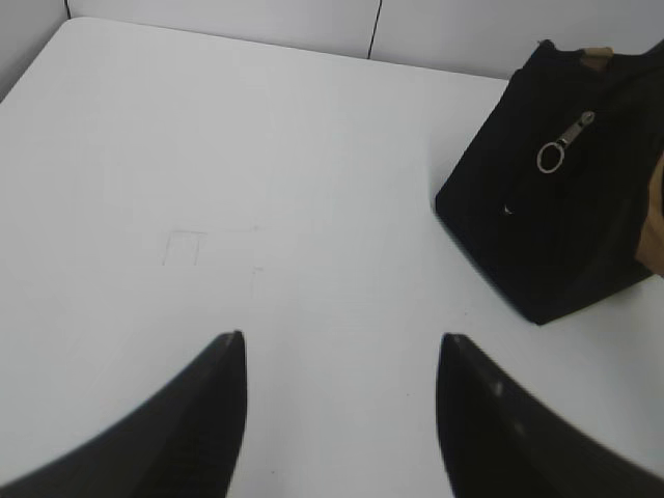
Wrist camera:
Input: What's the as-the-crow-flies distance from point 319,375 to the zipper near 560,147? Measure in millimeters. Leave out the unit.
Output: 222
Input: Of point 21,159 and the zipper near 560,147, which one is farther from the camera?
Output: point 21,159
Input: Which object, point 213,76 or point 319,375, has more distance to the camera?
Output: point 213,76
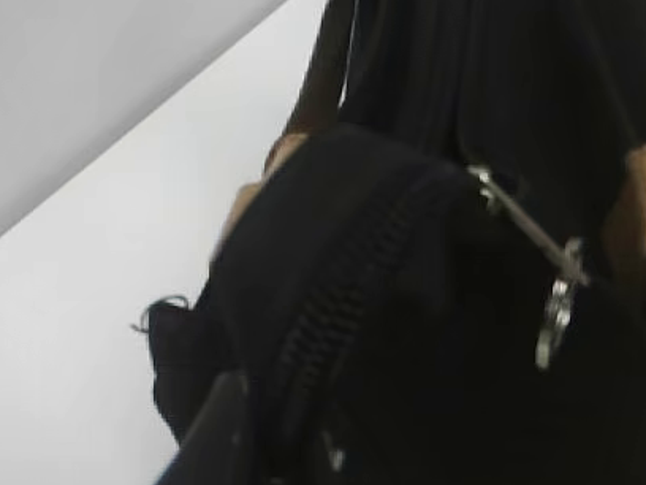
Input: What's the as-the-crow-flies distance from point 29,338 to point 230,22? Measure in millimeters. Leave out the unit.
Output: 312
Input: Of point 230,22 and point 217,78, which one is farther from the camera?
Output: point 230,22
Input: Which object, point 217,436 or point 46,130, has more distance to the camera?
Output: point 46,130
